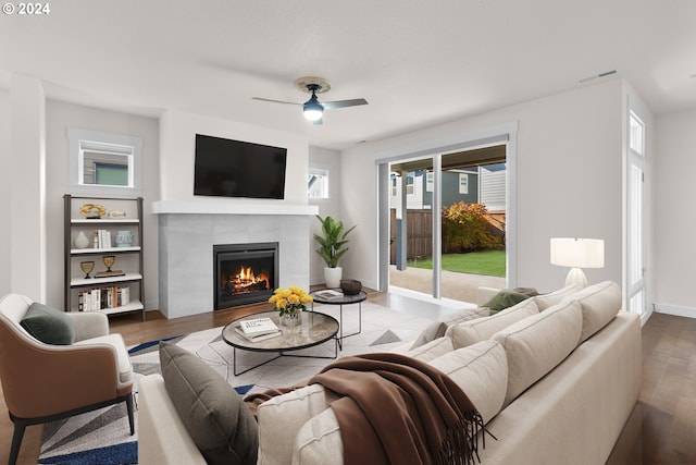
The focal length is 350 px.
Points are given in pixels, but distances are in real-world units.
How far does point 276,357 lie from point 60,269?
10.6ft

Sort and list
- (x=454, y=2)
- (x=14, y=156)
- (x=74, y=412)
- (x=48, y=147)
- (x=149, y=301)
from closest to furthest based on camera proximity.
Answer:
(x=74, y=412), (x=454, y=2), (x=14, y=156), (x=48, y=147), (x=149, y=301)

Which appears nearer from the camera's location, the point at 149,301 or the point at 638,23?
the point at 638,23

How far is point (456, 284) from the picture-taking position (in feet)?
18.3

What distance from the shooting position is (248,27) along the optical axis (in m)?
2.61

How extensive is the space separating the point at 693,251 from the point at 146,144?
7.46 m

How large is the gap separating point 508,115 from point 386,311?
120 inches

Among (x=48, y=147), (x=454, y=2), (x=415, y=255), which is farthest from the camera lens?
(x=415, y=255)

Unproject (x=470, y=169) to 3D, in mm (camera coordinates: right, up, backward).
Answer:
(1818, 937, -5129)

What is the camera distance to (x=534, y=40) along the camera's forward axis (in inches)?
111

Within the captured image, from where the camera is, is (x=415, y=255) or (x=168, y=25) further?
(x=415, y=255)

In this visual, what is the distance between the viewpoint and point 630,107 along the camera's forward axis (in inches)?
146

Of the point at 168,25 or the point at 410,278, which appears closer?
the point at 168,25

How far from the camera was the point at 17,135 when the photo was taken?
3.47 m

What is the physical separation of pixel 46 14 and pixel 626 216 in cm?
542

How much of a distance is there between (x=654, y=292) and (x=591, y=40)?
379 centimetres

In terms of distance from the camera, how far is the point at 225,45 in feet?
9.42

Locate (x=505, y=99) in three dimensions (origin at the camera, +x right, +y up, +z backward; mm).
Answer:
(1896, 1601, -4164)

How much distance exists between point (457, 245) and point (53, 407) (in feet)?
15.9

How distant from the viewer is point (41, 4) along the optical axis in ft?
7.78

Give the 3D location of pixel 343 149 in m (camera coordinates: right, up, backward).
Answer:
(-0.10, 1.69, -7.07)

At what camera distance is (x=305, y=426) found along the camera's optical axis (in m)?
0.77

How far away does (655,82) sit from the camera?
361 cm
